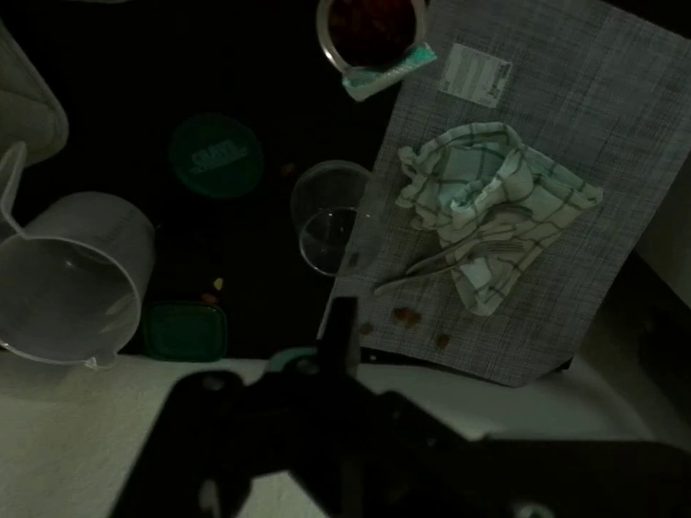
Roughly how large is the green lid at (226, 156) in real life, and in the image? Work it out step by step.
Actual size ≈ 8.7 cm
Edges: (168, 156), (262, 156)
Size in the image = 262 - 168 = 94 px
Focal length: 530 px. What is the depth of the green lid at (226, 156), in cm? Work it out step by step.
Depth = focal length · actual size / size in the image = 530 · 8.7 / 94 = 49.1 cm
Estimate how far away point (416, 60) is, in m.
0.418
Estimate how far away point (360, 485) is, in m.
0.098
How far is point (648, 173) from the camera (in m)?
0.582
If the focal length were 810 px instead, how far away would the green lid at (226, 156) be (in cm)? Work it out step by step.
Depth = focal length · actual size / size in the image = 810 · 8.7 / 94 = 75.0 cm
